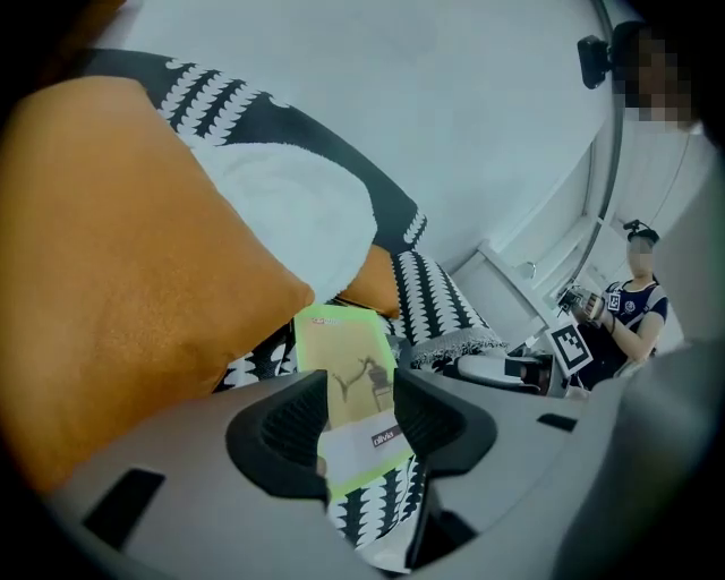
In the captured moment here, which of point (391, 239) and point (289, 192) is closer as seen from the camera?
point (289, 192)

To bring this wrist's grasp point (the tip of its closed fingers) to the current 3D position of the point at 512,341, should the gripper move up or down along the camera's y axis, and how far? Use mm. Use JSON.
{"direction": "down", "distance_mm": 192}

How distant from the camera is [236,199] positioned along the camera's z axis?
211 mm

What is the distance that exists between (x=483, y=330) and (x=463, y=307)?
72 mm

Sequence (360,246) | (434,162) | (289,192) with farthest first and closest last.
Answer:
(434,162), (360,246), (289,192)

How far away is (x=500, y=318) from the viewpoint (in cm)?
66.4

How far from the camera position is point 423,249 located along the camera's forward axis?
726 millimetres

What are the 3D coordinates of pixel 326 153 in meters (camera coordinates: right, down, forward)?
(-0.081, -0.308, 0.333)

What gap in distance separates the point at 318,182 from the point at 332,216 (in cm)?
7.5

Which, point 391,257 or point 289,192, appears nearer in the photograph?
point 289,192

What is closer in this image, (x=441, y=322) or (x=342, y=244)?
(x=342, y=244)

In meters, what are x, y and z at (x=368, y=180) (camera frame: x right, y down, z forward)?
(0.018, -0.277, 0.406)

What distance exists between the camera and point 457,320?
0.346m

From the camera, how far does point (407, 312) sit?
0.431 meters

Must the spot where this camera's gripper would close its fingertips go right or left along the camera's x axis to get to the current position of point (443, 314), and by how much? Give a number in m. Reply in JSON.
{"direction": "right", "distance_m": 0.178}

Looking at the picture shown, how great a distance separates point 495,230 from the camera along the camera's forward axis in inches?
30.15

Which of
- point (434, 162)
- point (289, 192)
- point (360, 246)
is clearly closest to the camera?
point (289, 192)

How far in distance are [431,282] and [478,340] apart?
18.9 cm

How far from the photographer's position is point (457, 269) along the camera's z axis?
0.886 meters

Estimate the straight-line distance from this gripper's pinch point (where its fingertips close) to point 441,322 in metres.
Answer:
0.304

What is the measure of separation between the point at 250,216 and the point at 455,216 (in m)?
0.734

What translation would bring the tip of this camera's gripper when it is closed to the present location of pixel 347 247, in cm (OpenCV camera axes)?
(-3.5, -12.6, 20.1)

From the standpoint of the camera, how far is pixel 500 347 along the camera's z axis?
0.919ft

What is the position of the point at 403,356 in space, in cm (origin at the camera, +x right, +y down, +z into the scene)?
(9.3, 15.4, 35.7)

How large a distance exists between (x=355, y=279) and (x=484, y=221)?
77.1 cm

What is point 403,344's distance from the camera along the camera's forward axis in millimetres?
374

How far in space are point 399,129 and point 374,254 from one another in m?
0.374
